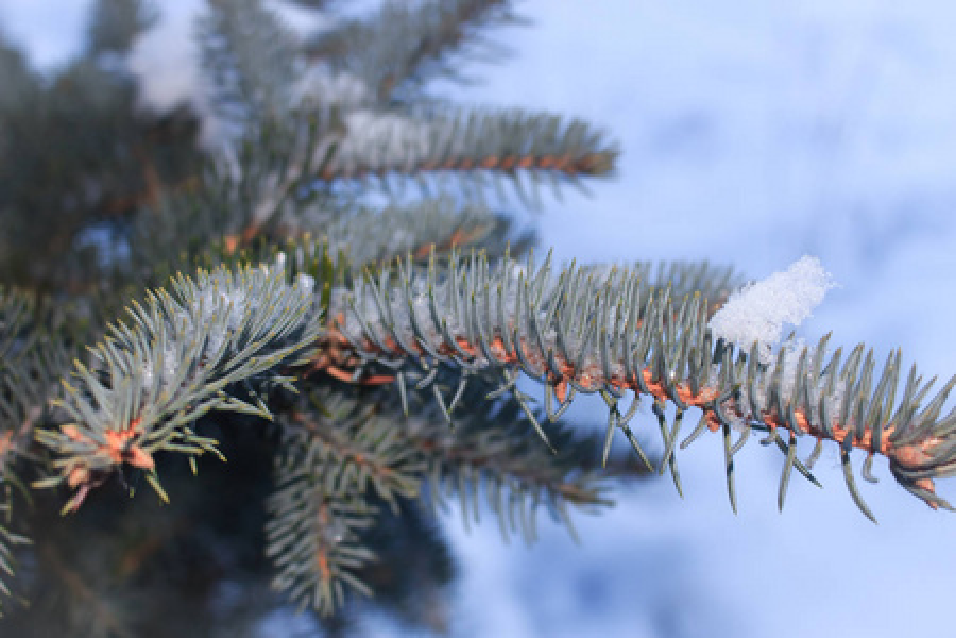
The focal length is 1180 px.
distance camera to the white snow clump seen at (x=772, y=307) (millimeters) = 260
